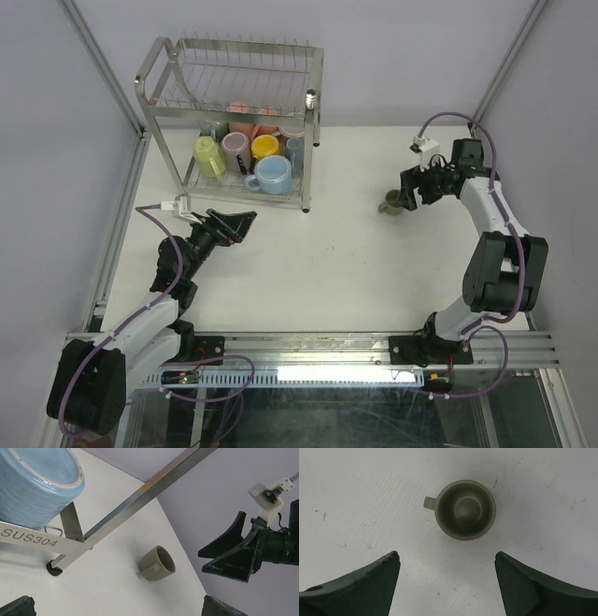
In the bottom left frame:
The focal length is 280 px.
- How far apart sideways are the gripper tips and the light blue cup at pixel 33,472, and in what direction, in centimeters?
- Left by 7.5 cm
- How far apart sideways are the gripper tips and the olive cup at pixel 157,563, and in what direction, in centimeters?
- Right by 7.2 cm
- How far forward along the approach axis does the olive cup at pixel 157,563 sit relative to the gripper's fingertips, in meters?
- 0.276 m
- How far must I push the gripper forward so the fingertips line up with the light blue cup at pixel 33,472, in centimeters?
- 13.3 cm
